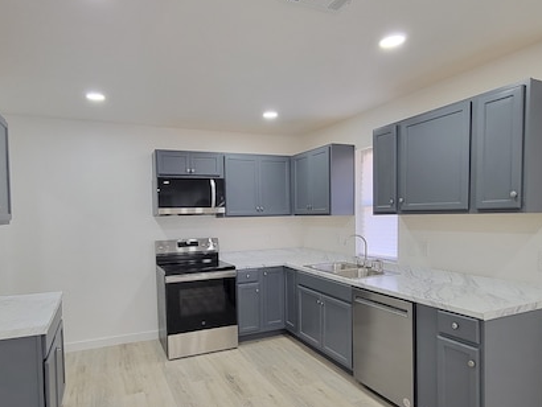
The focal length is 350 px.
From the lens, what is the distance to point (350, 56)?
2.65 meters

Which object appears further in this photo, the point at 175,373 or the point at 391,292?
the point at 175,373

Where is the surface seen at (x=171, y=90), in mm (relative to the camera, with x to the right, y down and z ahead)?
(-904, -988, 3118)

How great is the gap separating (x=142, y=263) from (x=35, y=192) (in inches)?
55.3

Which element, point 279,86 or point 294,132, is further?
point 294,132

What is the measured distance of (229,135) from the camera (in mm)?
4764

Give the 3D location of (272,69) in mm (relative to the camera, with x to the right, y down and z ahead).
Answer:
(-5, -1019, 2801)

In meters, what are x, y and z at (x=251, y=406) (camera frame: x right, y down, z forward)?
(-0.16, 1.63, 2.63)

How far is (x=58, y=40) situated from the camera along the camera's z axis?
2160 mm

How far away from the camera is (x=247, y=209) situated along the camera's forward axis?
441 cm

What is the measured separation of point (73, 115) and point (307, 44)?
272cm

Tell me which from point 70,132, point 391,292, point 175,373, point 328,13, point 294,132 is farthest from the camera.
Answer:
point 294,132

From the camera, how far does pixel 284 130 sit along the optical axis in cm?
485

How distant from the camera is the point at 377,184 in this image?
339 centimetres

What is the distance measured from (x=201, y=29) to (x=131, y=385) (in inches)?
115

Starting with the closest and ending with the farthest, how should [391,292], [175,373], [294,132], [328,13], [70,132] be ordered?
[328,13] < [391,292] < [175,373] < [70,132] < [294,132]

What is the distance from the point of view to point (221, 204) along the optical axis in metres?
4.13

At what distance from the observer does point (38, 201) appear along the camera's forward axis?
3620mm

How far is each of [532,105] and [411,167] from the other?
2.85ft

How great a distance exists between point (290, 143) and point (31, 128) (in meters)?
3.29

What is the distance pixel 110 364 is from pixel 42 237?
1581mm

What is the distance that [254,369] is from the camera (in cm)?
328

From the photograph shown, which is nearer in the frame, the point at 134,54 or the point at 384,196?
the point at 134,54
